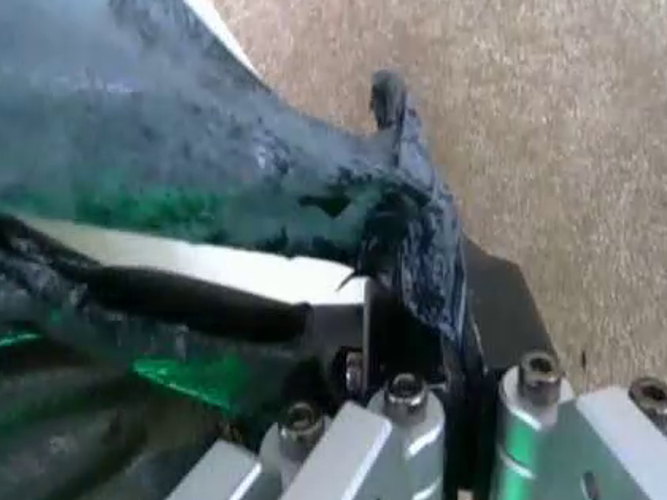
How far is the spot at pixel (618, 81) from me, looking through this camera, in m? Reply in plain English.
The spot at pixel (618, 81) lies at roughly 0.299m from the camera.

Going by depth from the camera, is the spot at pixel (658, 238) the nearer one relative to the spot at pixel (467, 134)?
yes

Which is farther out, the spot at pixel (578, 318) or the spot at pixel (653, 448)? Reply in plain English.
Between the spot at pixel (578, 318) and the spot at pixel (653, 448), the object deeper in the scene is the spot at pixel (578, 318).

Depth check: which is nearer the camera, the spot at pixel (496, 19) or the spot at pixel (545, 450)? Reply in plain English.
From the camera's viewpoint, the closer of the spot at pixel (496, 19) and the spot at pixel (545, 450) is the spot at pixel (545, 450).

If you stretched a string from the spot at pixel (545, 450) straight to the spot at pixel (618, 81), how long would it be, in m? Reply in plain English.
The estimated distance from the spot at pixel (618, 81) to the spot at pixel (545, 450) is 0.274m.

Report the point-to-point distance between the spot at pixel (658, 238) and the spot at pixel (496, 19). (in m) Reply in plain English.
The segment joining the spot at pixel (658, 238) and the spot at pixel (496, 19) has a length of 0.151m.

